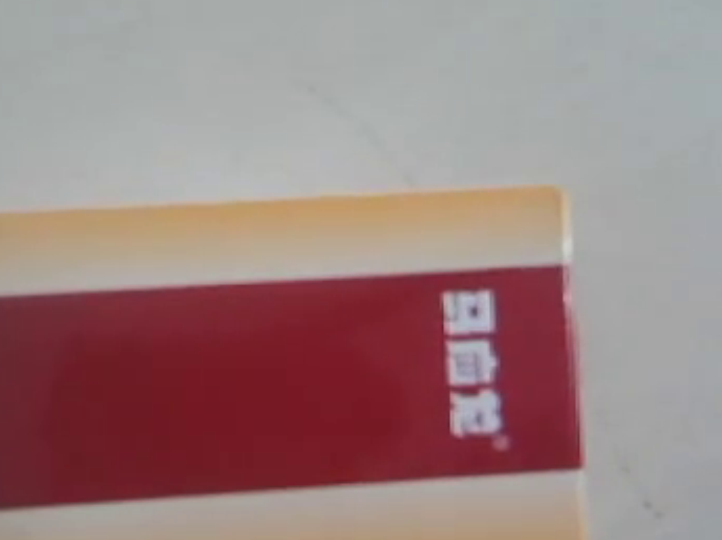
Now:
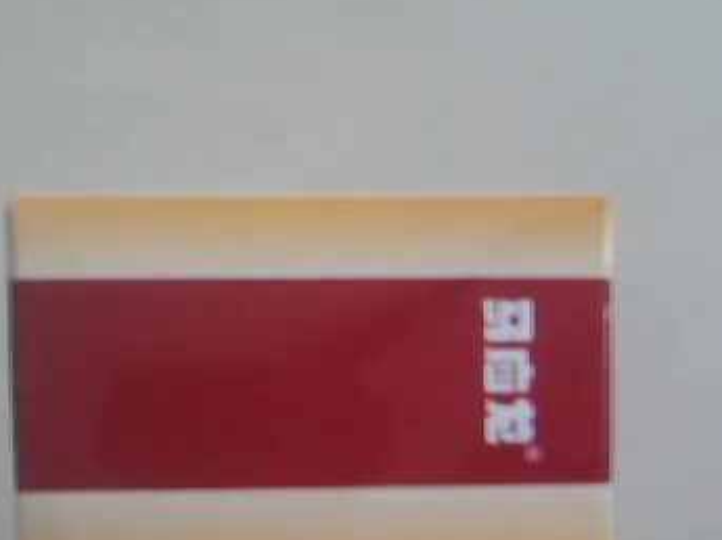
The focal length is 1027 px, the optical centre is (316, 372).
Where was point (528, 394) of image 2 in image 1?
moved
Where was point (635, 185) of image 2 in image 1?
out of view
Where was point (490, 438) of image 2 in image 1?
moved
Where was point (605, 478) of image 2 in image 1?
moved
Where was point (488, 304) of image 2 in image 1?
moved
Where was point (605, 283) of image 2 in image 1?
moved
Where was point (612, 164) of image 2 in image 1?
out of view
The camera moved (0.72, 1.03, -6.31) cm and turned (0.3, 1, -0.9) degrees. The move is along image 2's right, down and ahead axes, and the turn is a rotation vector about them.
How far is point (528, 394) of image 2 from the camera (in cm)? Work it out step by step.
In image 1: it moved, so can't triangulate
Depth ≈ 9.9 cm
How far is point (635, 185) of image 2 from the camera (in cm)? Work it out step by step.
In image 1: out of view, so can't triangulate
Depth ≈ 20.0 cm
